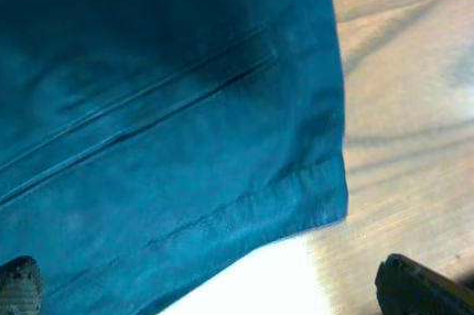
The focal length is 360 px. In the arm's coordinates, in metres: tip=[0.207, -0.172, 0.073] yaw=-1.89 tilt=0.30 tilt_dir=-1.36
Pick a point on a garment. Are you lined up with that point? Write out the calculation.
Garment: pixel (99, 86)
Spot straight below the gripper: (163, 164)
Offset right in the image ~ -0.027 m
Offset up in the image ~ 0.038 m
Image right, in the arm's axes = (cos(yaw), sin(yaw)) = (cos(-1.89), sin(-1.89)) = (-0.314, -0.949)
Image up, in the arm's axes = (-sin(yaw), cos(yaw)) = (0.949, -0.314)
Move = offset right * image right + offset up * image up = -0.027 * (-0.314, -0.949) + 0.038 * (0.949, -0.314) = (0.045, 0.014) m
Target = tip + move = (0.207, -0.172) + (0.045, 0.014) = (0.252, -0.158) m
Length of the move = sqrt(0.045**2 + 0.014**2) = 0.047 m
Lined up (within 0.02 m)? 0.047 >= 0.02, so no
